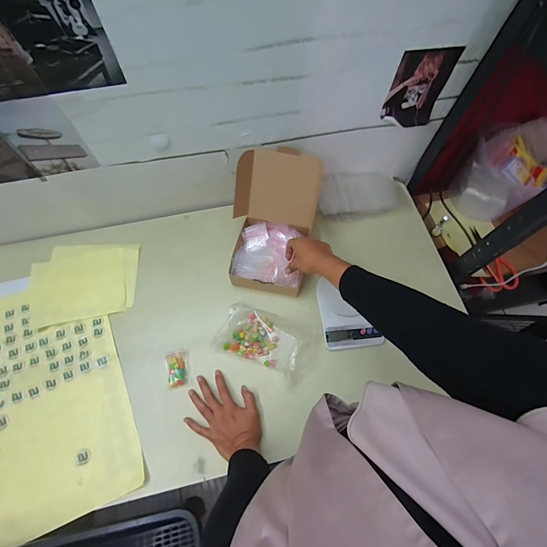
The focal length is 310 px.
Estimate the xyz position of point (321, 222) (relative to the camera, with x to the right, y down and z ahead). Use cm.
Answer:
(12.2, -12.8, 78.3)

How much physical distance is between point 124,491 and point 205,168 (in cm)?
68.1

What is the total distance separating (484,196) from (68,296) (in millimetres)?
1071

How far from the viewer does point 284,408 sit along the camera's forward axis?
628 mm

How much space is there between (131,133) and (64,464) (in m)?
0.637

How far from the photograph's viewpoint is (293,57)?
508 millimetres

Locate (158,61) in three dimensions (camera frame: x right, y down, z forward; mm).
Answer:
(-177, -327, 476)

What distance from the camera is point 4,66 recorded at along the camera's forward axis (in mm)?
435

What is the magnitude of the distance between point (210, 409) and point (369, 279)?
0.401 metres

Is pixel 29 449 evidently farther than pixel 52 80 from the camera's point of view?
Yes

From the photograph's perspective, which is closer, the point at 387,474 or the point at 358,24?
the point at 387,474

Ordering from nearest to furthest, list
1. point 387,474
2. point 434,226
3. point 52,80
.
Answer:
point 387,474, point 52,80, point 434,226

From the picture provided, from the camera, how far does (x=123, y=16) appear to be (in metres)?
0.417

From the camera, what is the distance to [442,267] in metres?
0.748

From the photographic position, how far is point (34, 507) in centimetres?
56.5

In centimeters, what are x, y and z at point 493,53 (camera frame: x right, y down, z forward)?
(37.7, -37.9, 53.2)

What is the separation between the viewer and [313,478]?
0.275 metres

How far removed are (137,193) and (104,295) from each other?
0.828 ft

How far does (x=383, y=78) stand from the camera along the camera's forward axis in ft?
1.887

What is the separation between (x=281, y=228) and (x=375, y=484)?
22.13 inches

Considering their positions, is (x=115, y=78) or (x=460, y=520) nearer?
(x=460, y=520)

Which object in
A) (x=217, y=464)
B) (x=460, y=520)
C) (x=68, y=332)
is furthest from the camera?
(x=68, y=332)

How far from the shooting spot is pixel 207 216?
31.79 inches
